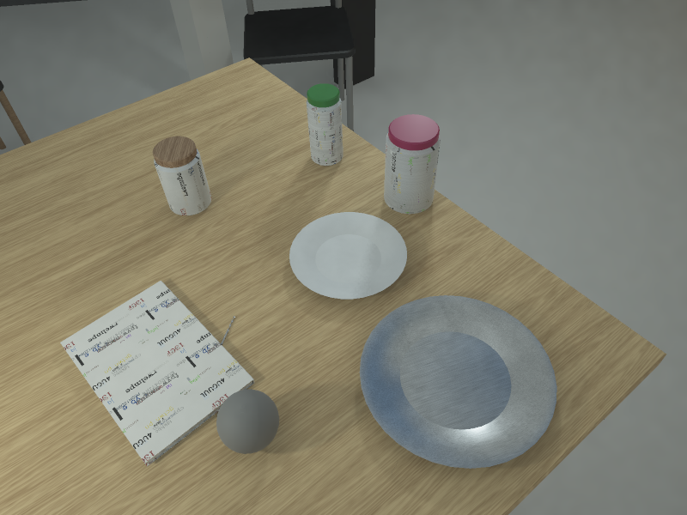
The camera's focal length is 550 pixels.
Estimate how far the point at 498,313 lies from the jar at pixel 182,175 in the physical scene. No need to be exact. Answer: Approximately 21 inches
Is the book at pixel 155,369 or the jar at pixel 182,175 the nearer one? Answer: The book
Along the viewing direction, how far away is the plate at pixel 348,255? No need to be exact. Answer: Approximately 34 inches
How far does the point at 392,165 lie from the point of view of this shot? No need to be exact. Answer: Approximately 34 inches
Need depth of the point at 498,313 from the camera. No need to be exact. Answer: Approximately 30 inches
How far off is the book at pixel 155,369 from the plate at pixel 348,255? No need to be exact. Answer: Approximately 13 inches
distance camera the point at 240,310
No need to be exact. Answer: Approximately 32 inches
